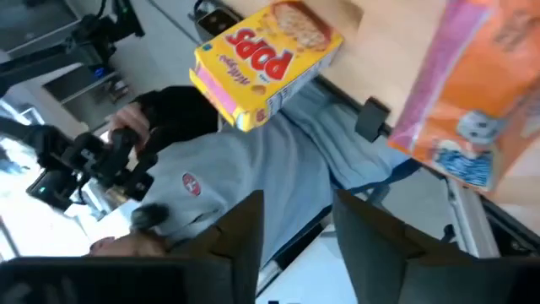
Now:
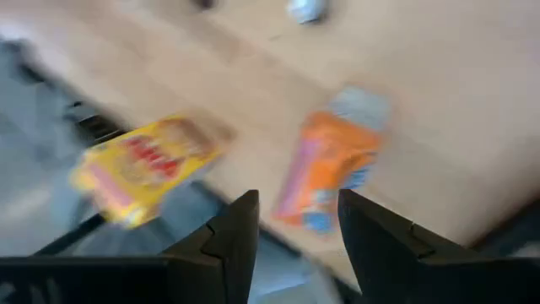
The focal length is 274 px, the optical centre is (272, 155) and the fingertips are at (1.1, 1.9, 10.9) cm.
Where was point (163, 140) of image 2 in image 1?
[268, 32]
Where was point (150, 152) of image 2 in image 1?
[253, 49]
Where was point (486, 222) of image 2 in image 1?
out of view
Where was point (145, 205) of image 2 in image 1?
[251, 110]
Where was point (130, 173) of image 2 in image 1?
[235, 74]
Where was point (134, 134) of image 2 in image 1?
[239, 28]
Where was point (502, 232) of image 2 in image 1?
out of view
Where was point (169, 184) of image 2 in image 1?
[275, 87]
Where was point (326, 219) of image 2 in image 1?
[482, 166]
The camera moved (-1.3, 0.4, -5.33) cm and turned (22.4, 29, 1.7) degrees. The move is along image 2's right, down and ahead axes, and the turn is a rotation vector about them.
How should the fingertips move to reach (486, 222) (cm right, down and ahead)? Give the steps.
Match in image 1: out of view, so can't triangulate
Depth by eye ≈ 23.4 cm
Right of the camera ≈ 18.6 cm
Down from the camera ≈ 5.8 cm
Offset = (right, down, depth) - fingertips = (18.6, 5.8, 23.4) - (1.1, 1.9, 10.9) = (17.5, 3.9, 12.5) cm
Between the fingers? no
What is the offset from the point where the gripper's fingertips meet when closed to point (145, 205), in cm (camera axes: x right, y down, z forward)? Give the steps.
Match in image 1: (251, 110)
Lens distortion: small
Corrected for the turn = (251, 110) rotated by (-22.4, -29, -1.7) degrees = (88, 226)
Disparity in x = 88 - 145 = -57 px
Pixels from centre = 88 - 272 = -184 px
Depth = (focal length · move right - pixels from centre · move ahead) / disparity = (274 · (-1.3) - (-184) · (-5.33)) / (-57) = (-356.2 - 980.72) / (-57) = -1336.92 / (-57) = 23.5 cm
Right of the camera = (x - centre x) · depth / focal length = (145 - 272) · 23.5 / 274 = -10.9 cm
Down from the camera = (y - centre y) · depth / focal length = (205 - 155) · 23.5 / 274 = 4.3 cm
Offset = (right, down, depth) - fingertips = (-10.9, 4.3, 23.5) - (1.1, 1.9, 10.9) = (-12.0, 2.4, 12.6) cm
Between the fingers? no
